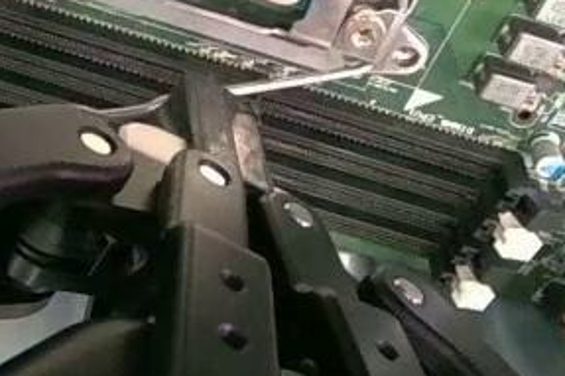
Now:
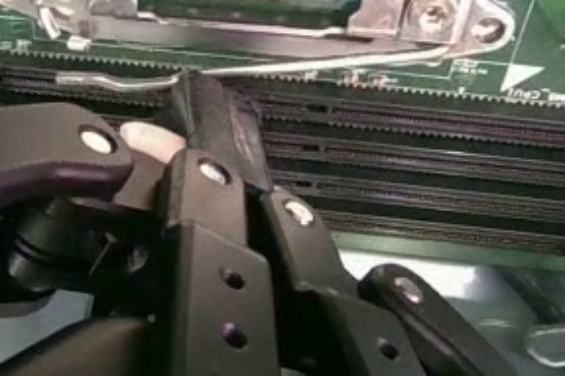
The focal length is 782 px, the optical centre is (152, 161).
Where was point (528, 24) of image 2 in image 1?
[438, 58]
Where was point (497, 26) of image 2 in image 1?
[412, 54]
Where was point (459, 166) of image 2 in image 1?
[358, 167]
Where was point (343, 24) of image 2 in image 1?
[287, 27]
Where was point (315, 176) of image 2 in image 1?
hidden
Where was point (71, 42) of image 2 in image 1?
out of view
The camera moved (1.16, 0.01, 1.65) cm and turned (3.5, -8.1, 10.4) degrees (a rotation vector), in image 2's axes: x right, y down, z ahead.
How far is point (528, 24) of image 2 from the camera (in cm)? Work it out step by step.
In image 1: (438, 58)
Lens distortion: small
With the camera's turn undone = (438, 58) rotated by (-3.5, 8.1, -10.4) degrees = (546, 38)
Shift in x = 546 - 528 = 18 px
Pixels from centre = 546 - 152 = 394 px
Depth = (focal length * move right - pixels from centre * move ahead) / shift = (782 * 1.16 - 394 * 1.65) / 18 = (907.12 - 650.1) / 18 = 257.02 / 18 = 14.3 cm
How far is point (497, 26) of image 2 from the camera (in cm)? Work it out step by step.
In image 1: (412, 54)
Lens distortion: small
With the camera's turn undone = (412, 54) rotated by (-3.5, 8.1, -10.4) degrees = (517, 40)
Shift in x = 517 - 497 = 20 px
Pixels from centre = 517 - 152 = 365 px
Depth = (focal length * move right - pixels from centre * move ahead) / shift = (782 * 1.16 - 365 * 1.65) / 20 = (907.12 - 602.25) / 20 = 304.87 / 20 = 15.2 cm
